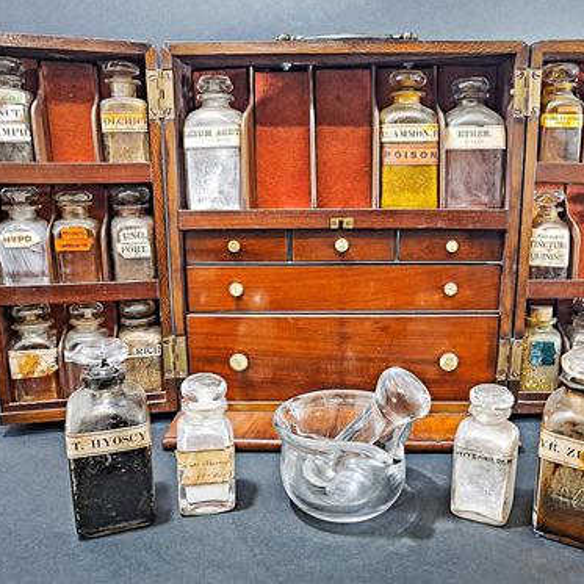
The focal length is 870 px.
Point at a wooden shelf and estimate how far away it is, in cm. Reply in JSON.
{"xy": [357, 215], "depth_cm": 63.8}
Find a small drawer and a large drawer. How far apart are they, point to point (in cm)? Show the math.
Small drawer: pixel (343, 246), depth ≈ 64.7 cm
Large drawer: pixel (345, 287), depth ≈ 65.7 cm
Gap across the image ≈ 3.0 cm
Depth gap = 65.7 − 64.7 = 1.0 cm
Distance = √(gap across the image² + depth gap²) = √(3.0² + 1.0²) = 3.2 cm
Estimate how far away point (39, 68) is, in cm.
64.8
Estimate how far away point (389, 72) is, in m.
0.665
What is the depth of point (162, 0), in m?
0.830
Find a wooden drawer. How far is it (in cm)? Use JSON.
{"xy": [342, 353], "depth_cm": 66.6}
